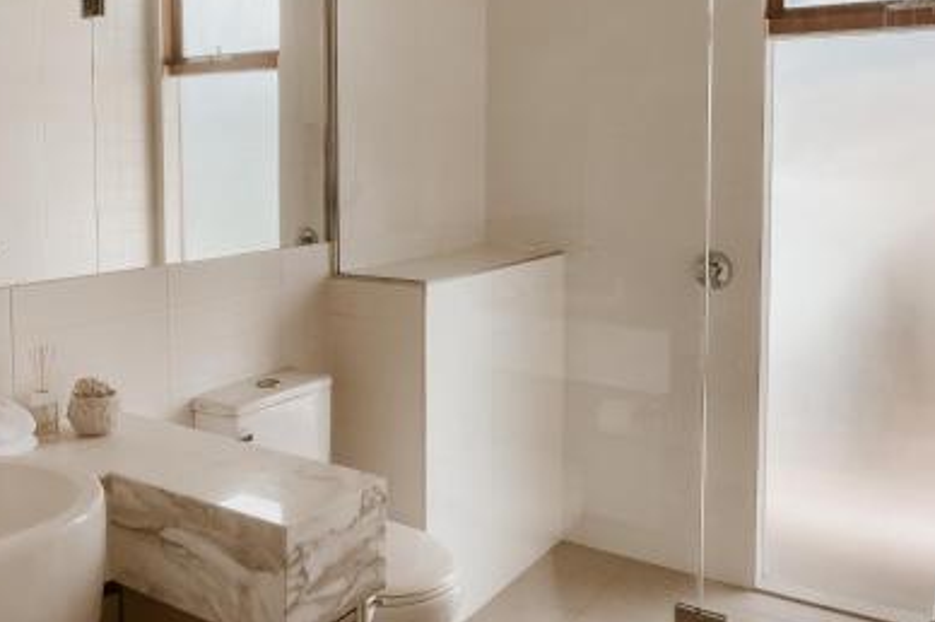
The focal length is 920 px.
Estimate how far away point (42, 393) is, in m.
1.802
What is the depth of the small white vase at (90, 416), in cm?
177.2
